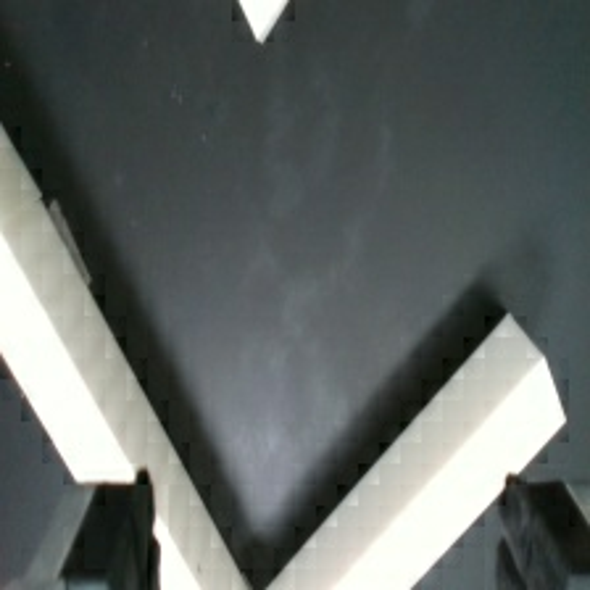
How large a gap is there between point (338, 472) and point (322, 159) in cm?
8.8

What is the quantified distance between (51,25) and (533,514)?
190 millimetres

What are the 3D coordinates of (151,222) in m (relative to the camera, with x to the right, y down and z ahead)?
(-0.065, -0.017, 0.184)

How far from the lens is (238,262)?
188mm

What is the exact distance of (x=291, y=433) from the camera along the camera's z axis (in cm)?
20.3

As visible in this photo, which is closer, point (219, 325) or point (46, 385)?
point (46, 385)

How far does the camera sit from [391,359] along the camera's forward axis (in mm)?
198

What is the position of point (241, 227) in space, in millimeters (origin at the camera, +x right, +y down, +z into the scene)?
(-26, -16, 185)

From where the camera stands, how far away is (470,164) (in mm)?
183

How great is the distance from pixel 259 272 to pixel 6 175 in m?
0.10

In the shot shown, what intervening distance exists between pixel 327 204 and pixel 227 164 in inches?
1.77

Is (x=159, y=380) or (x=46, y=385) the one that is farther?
(x=159, y=380)

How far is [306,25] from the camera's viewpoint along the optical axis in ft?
0.56

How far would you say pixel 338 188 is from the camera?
7.21 inches

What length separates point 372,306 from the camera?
19.3 centimetres

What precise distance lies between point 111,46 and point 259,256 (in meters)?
0.08

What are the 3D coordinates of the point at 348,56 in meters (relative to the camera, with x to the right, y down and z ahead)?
(0.021, -0.055, 0.174)

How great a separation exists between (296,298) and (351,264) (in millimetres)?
27

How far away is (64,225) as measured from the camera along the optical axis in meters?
0.18

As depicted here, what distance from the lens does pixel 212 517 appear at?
21.0 centimetres

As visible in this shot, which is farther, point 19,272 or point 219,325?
point 219,325
